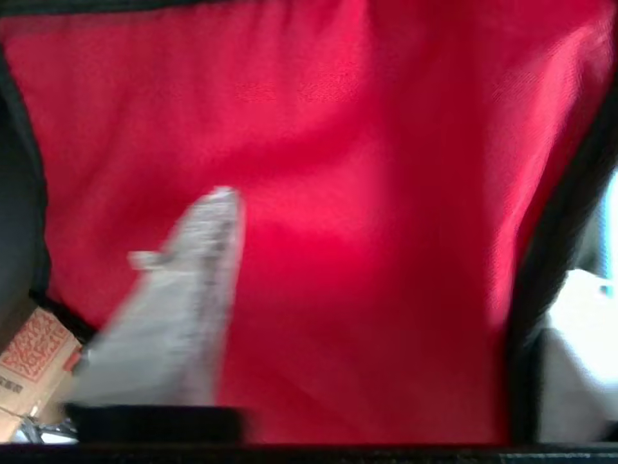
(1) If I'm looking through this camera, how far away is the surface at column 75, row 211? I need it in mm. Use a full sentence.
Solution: Relative to the camera, the surface at column 75, row 211 sits at a depth of 231 millimeters.
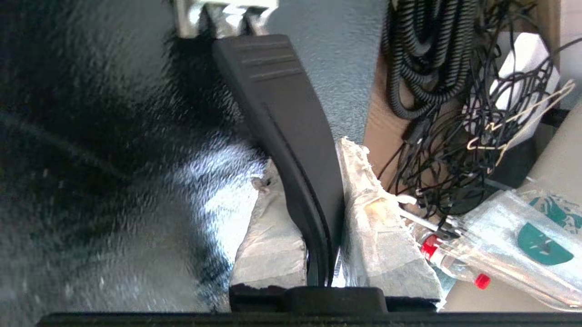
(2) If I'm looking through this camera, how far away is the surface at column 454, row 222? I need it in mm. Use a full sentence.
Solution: Relative to the camera, the surface at column 454, row 222 sits at a depth of 621 millimeters.
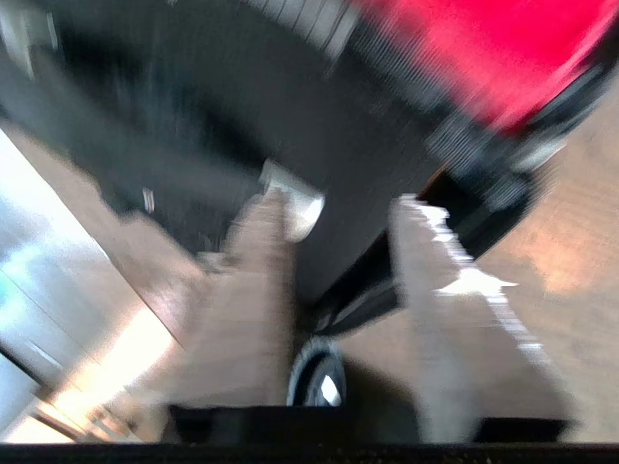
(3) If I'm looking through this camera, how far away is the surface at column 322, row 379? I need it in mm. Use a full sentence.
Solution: Relative to the camera, the surface at column 322, row 379 sits at a depth of 562 millimeters.
